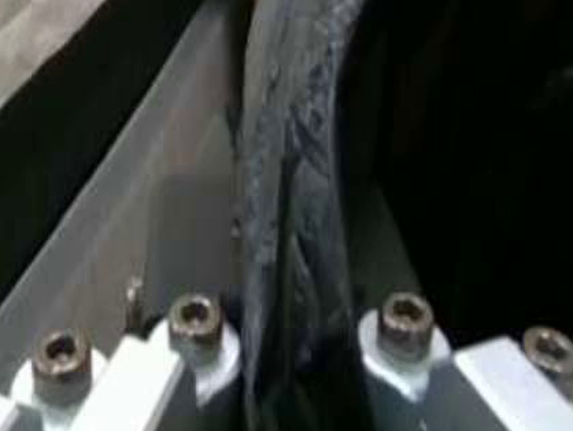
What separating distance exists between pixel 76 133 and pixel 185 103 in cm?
22.9

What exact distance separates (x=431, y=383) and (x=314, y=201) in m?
0.025

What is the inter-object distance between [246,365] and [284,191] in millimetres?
20

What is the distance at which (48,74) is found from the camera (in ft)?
1.812

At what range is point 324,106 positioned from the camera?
0.103m

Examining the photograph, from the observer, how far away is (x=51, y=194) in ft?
1.843

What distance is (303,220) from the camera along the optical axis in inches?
3.86

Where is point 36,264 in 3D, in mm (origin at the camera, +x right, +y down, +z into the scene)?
(-207, 30, 531)

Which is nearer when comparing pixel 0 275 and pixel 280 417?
pixel 280 417

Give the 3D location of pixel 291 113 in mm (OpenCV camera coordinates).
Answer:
(0, -12, 103)

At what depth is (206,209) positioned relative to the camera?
11.7cm

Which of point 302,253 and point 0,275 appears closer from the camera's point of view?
point 302,253

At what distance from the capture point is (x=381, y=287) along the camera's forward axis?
0.105m

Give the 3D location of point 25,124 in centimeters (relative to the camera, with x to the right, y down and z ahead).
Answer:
(-21.5, -5.6, 52.2)

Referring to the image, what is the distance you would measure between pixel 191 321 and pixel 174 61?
2.507 ft

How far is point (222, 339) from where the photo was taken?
9.8 centimetres

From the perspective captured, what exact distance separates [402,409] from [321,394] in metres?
0.011

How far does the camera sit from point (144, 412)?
79 mm

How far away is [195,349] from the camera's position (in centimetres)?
9.4
